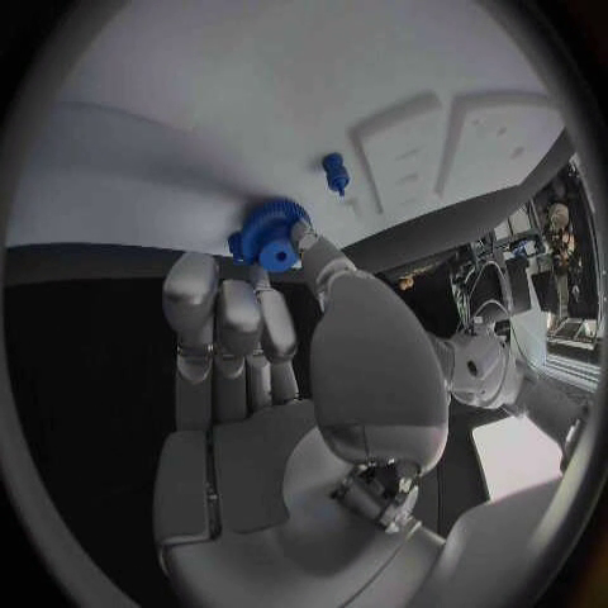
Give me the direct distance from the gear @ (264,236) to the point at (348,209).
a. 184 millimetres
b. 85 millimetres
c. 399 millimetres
b. 85 millimetres

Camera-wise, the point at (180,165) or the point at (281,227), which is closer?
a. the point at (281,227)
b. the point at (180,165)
b. the point at (180,165)

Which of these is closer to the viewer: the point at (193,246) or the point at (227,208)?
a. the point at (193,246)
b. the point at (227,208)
b. the point at (227,208)

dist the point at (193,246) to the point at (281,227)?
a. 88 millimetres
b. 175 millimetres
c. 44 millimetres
a. 88 millimetres

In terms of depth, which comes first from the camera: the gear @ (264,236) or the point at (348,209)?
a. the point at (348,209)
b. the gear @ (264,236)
b. the gear @ (264,236)

